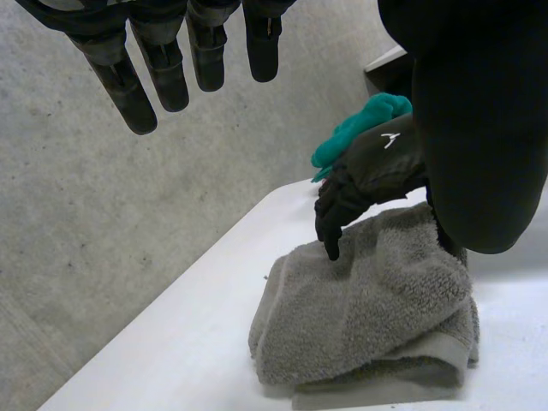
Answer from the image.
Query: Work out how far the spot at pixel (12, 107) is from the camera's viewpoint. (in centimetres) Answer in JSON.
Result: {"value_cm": 55.0}
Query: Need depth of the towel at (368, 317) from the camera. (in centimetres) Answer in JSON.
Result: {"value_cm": 24.9}
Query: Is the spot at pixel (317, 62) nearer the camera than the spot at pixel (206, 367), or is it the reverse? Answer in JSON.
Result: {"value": "spot at pixel (206, 367)"}
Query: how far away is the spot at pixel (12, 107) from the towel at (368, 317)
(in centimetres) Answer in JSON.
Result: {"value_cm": 63.6}
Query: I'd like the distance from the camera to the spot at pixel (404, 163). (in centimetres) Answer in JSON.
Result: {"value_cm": 25.3}
